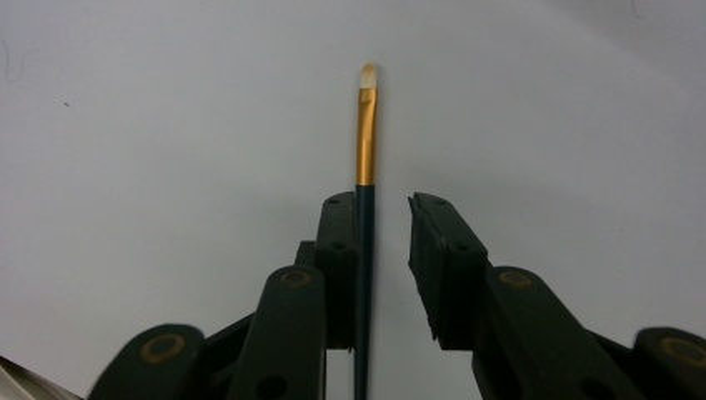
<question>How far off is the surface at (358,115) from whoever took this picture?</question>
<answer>13.3 cm, roughly.</answer>
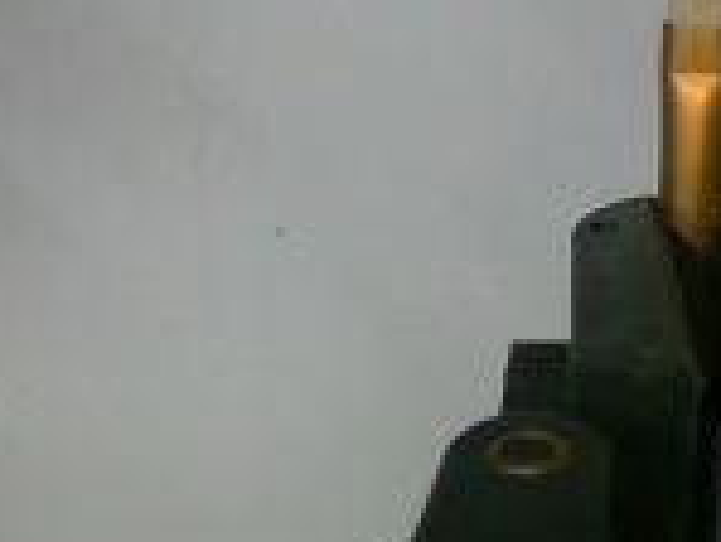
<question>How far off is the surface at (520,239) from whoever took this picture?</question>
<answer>19.6 cm, roughly.</answer>
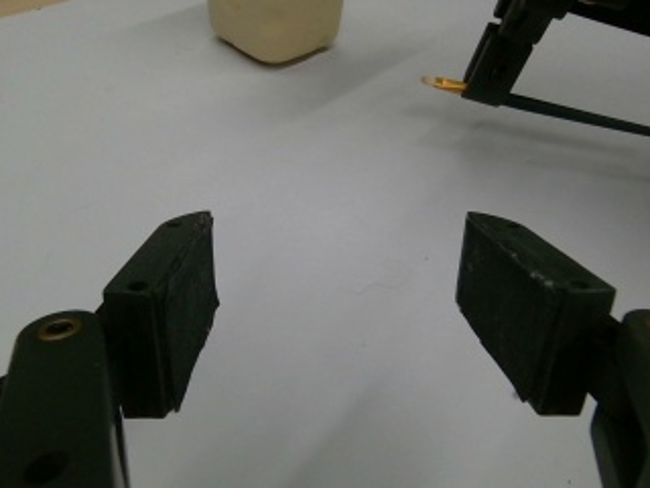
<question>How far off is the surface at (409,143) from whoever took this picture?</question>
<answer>27.8 cm, roughly.</answer>
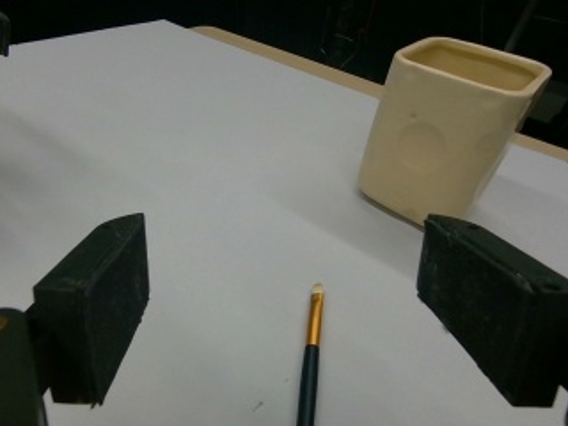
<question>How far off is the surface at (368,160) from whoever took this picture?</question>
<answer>29.1 cm, roughly.</answer>
